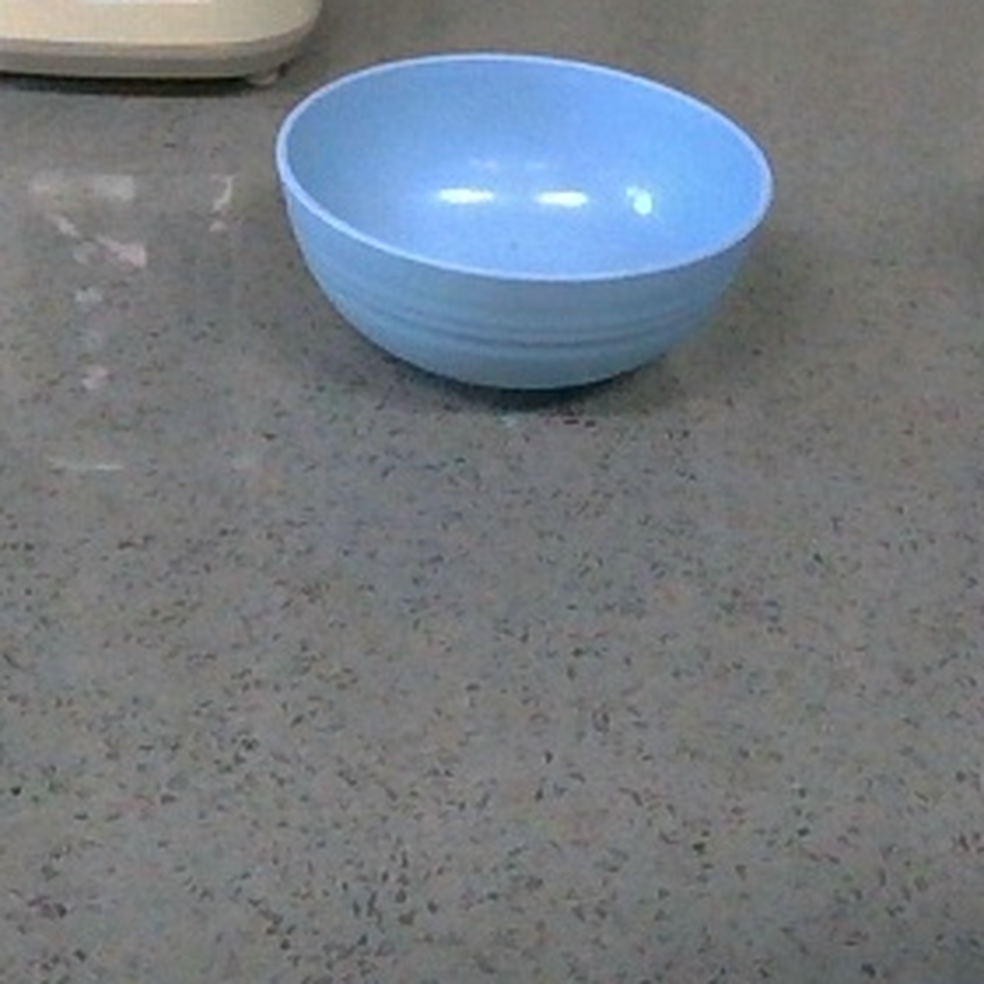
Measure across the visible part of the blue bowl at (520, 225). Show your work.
Physical size ≈ 12.7 cm
Edges: (292, 220), (758, 220)
Size in the image = 758 − 292 = 466 px
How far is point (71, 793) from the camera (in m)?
0.265
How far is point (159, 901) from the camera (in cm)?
24.6
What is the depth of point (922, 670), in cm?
30.0
